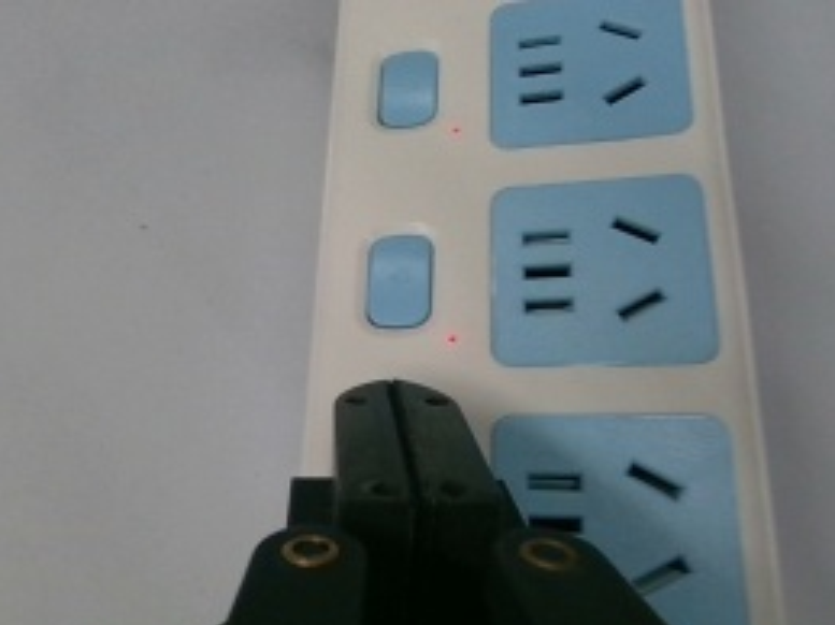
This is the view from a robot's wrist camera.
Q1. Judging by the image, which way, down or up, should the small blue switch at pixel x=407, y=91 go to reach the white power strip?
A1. Down

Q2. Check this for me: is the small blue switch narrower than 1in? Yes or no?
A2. Yes

